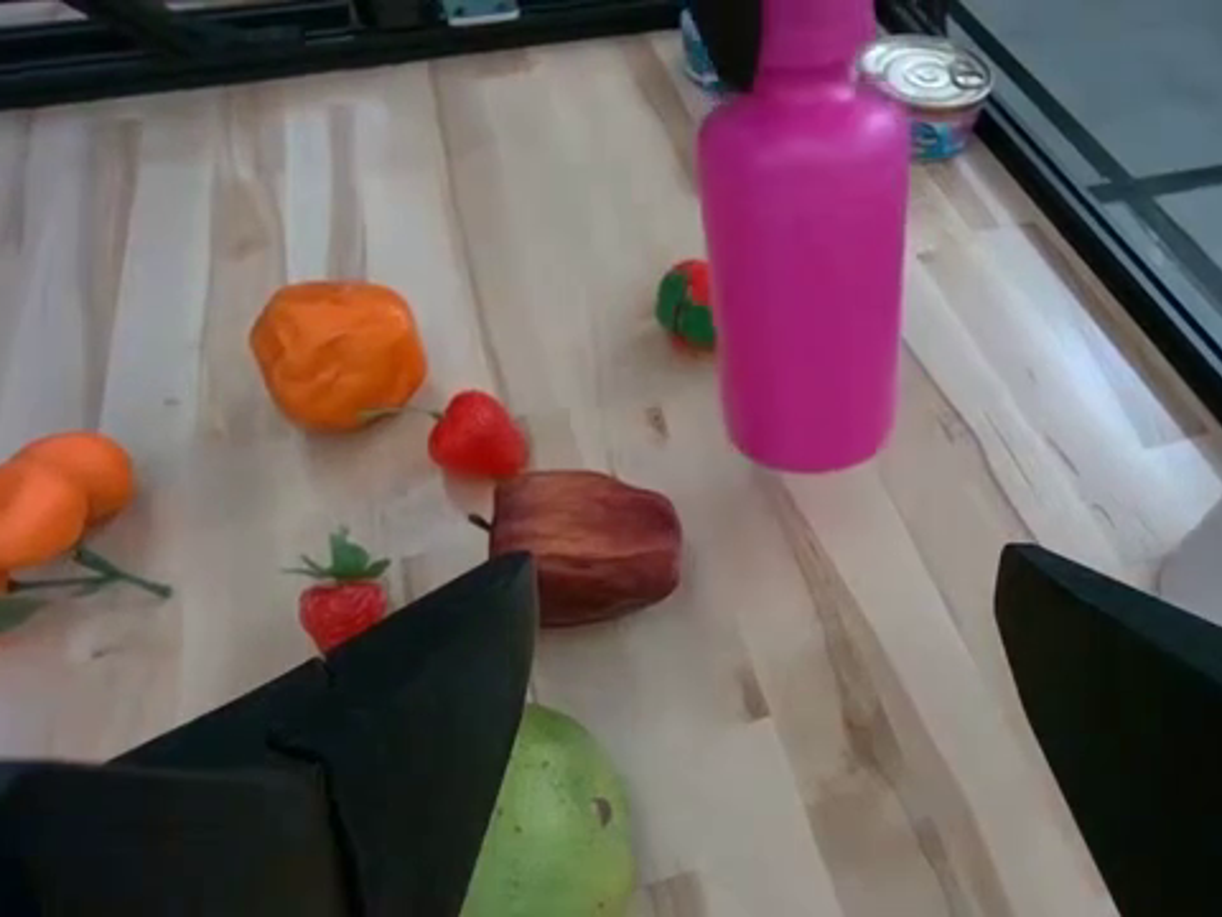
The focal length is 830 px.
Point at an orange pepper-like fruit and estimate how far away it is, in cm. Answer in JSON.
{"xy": [337, 345], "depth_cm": 35.8}
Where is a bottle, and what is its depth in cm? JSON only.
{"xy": [805, 138], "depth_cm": 25.1}
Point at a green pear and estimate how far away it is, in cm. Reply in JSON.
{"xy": [556, 849], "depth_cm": 23.4}
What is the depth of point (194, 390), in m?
0.410
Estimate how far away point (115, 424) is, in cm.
39.5
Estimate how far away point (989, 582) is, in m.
0.364
